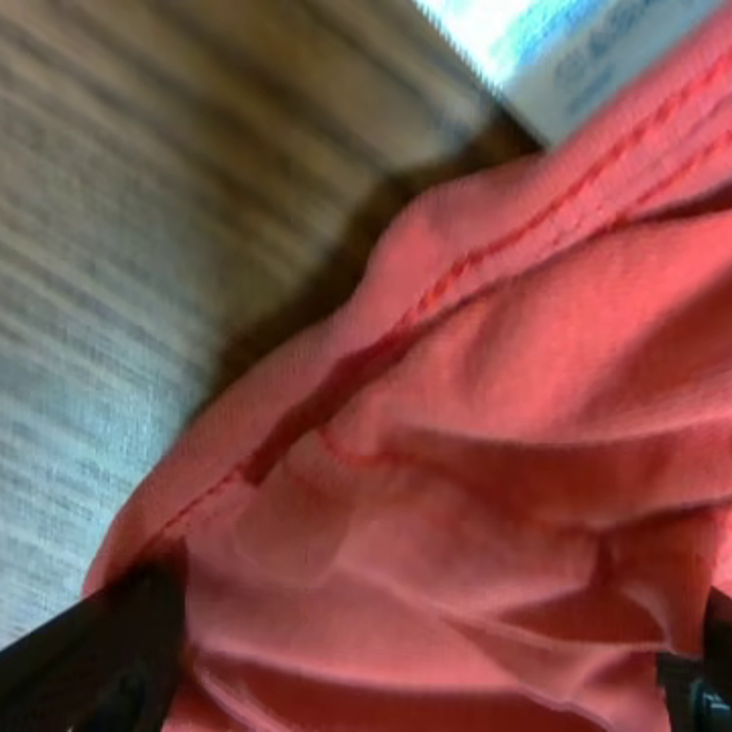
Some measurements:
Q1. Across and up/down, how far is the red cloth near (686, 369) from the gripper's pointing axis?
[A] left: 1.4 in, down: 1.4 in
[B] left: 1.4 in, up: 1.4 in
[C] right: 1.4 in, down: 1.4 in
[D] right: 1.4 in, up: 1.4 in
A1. [D]

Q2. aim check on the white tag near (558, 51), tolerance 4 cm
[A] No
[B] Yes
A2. [A]

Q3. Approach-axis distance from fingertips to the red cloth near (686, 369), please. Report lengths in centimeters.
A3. 0.6 cm

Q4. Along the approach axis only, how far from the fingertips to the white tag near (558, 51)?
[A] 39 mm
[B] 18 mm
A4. [B]

